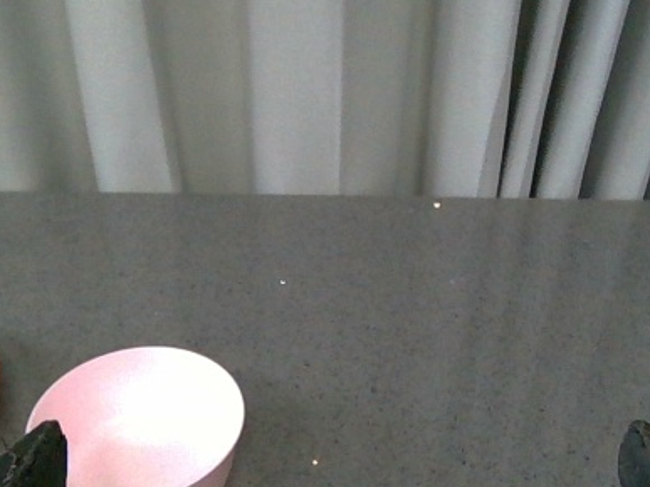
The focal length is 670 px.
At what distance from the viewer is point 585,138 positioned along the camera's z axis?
0.696m

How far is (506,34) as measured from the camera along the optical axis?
2.067ft

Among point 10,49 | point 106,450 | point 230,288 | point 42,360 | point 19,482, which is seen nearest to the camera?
point 19,482

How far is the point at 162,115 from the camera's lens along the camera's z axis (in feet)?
2.285

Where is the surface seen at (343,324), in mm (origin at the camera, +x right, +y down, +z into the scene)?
(14, 65, 532)

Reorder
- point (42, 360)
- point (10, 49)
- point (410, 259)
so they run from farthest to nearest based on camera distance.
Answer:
point (10, 49) → point (410, 259) → point (42, 360)

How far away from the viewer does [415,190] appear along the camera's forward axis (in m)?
0.741

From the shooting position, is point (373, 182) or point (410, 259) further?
point (373, 182)

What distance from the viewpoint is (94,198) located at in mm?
742

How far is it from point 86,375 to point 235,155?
37.6 centimetres

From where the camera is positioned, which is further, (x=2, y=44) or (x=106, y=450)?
(x=2, y=44)

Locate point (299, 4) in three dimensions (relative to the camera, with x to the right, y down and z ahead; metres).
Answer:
(-0.024, -0.220, 0.633)

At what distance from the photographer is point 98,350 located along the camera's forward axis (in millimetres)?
494

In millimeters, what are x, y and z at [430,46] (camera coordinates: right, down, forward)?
(101, -189, 665)

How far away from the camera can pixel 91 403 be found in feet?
1.351

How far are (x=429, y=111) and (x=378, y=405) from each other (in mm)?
352

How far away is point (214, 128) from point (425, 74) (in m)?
0.226

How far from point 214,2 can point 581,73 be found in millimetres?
357

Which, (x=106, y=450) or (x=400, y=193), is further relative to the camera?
(x=400, y=193)

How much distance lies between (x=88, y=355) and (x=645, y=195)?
61.1cm

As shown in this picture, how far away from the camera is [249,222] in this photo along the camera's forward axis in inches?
27.24

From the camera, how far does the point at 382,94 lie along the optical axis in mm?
680

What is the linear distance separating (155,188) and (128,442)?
388 mm
